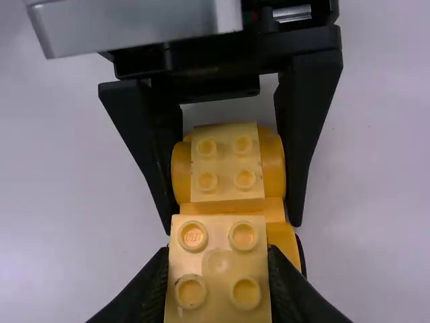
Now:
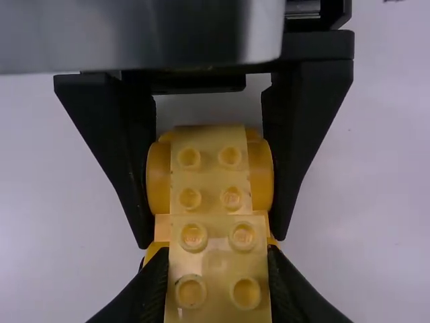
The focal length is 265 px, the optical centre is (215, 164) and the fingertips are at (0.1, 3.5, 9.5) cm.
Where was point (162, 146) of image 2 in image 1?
[186, 143]
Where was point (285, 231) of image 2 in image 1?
[300, 216]
